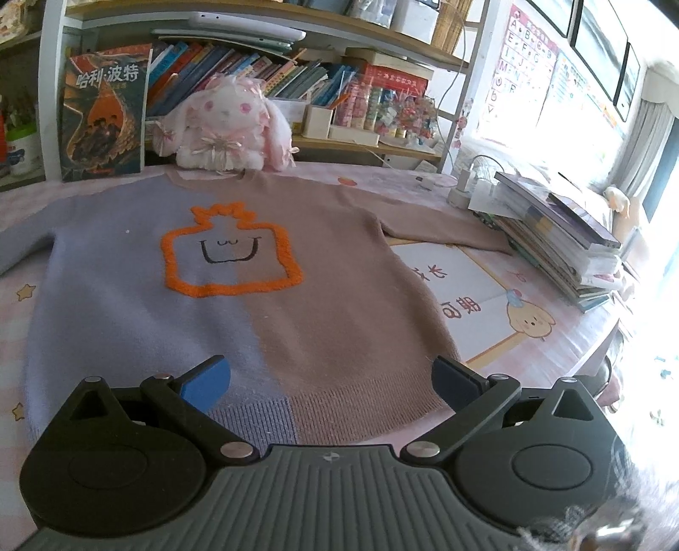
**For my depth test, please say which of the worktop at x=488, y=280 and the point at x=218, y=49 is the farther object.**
the point at x=218, y=49

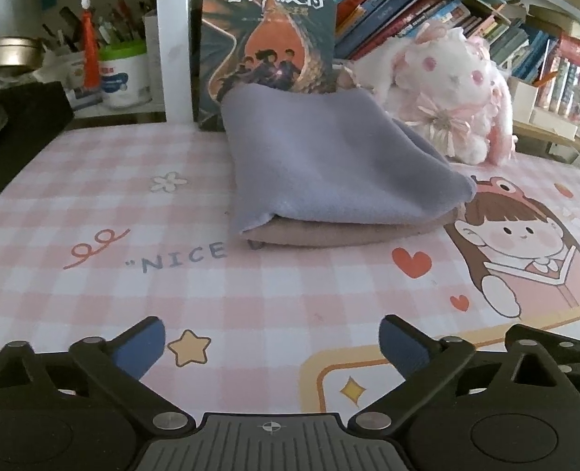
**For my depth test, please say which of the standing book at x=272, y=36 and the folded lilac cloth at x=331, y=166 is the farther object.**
the standing book

